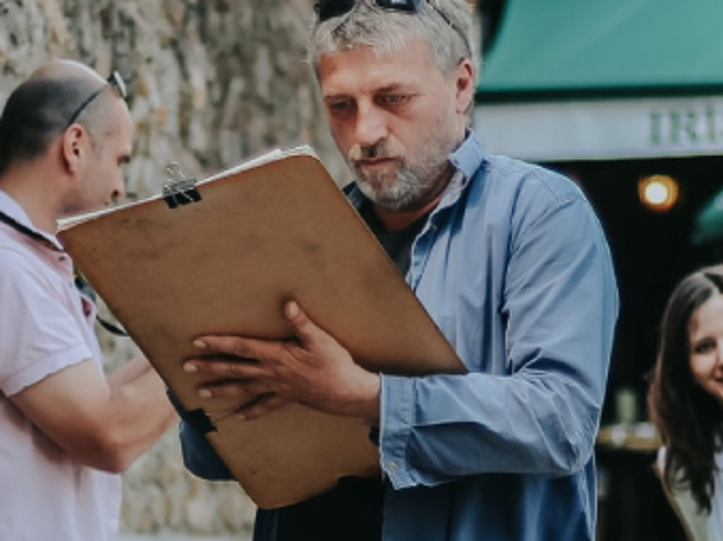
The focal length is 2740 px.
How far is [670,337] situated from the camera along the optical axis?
5.42m

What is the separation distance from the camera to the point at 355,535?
356cm

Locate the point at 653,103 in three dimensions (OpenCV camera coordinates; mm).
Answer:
(1711, -980, 16369)

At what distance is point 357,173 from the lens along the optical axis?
3.58 metres

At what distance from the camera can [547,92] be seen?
16.6 meters

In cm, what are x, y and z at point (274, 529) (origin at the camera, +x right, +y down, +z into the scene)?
(-12, 35, 366)

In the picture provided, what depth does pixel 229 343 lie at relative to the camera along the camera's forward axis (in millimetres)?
3362

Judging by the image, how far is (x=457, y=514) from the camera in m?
3.47

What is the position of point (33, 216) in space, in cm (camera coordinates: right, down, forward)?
(-60, -10, 503)

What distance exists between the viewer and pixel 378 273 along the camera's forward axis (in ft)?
10.8

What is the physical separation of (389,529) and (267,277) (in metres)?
0.38

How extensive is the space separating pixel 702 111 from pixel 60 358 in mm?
11732

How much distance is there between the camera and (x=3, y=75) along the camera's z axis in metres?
6.66

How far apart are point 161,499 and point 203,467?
4.59 metres

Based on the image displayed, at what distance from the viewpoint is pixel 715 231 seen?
1257 cm

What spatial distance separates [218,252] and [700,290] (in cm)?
226

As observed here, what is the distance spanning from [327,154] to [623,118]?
4.75 m
